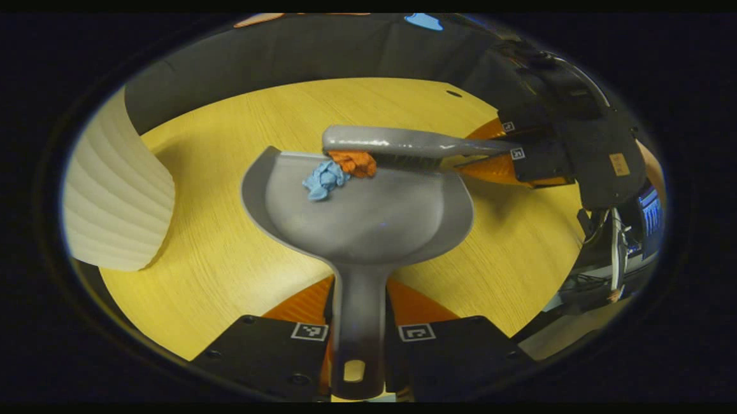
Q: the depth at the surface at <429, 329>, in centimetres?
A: 6.9 cm
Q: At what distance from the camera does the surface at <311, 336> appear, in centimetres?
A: 6.4 cm
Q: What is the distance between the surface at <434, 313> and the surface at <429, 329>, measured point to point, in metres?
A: 0.023 m
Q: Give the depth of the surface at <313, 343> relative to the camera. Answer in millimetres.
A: 60 mm
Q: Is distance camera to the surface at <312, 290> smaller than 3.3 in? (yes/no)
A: no
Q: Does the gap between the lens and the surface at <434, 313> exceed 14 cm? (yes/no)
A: no
